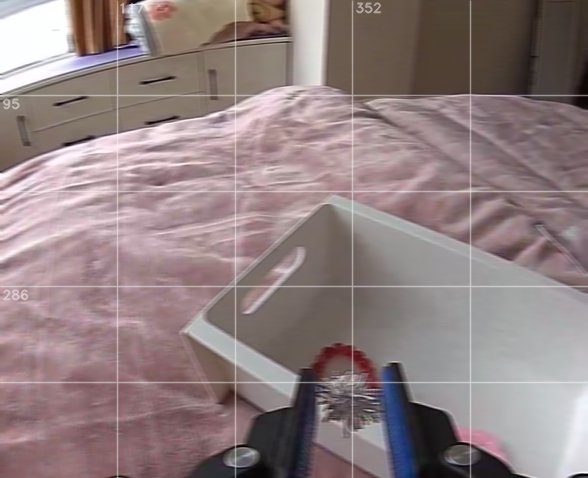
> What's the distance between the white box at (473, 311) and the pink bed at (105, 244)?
Roughly 40.9 cm
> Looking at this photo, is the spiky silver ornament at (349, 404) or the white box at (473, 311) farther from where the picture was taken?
The white box
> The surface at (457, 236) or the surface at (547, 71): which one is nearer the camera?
The surface at (457, 236)
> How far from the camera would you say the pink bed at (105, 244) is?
Roughly 46.1 cm
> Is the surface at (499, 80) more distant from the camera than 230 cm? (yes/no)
No
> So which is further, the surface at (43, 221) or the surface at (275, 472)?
The surface at (43, 221)
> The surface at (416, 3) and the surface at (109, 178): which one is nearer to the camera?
The surface at (109, 178)
